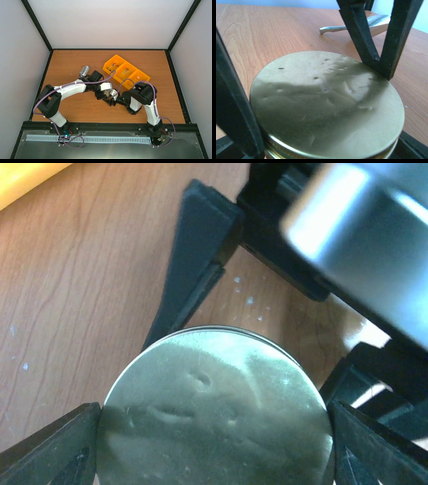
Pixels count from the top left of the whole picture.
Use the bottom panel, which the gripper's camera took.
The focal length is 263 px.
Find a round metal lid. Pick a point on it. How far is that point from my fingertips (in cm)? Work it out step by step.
Where the fingertips would meet: at (213, 419), depth ≈ 9.5 cm
Round metal lid: at (214, 411), depth ≈ 8.9 cm
Ahead = object depth − fingertip depth = 8.9 − 9.5 = -0.6 cm
Right of the fingertips ≈ 0.0 cm
Down from the fingertips ≈ -0.5 cm
Total distance = √(ahead² + right² + down²) = √((-0.6)² + 0.0² + (-0.5)²) = 0.8 cm
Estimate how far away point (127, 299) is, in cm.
16.3
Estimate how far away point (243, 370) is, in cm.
9.0
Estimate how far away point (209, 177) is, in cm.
17.0
